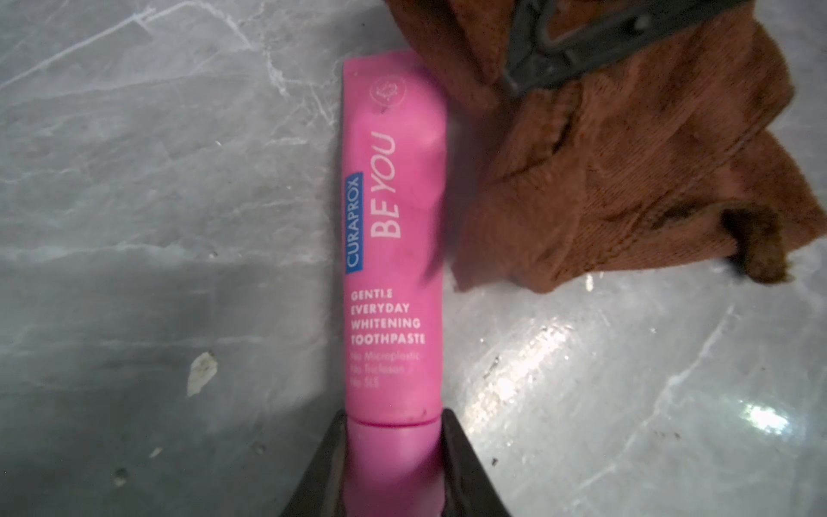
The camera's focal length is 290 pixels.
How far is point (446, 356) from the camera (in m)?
0.11
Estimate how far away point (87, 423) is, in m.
0.09
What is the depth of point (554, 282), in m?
0.11
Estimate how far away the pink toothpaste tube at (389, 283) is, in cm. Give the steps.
Actual span ≈ 3.1 cm
Edge pixels: (343, 283), (442, 284)
Apparent span = √((442 − 343)² + (284 − 283)²) = 99 px
Distance from the camera = focal length × actual span ÷ apparent span = 290 × 3.1 ÷ 99 = 9.1 cm
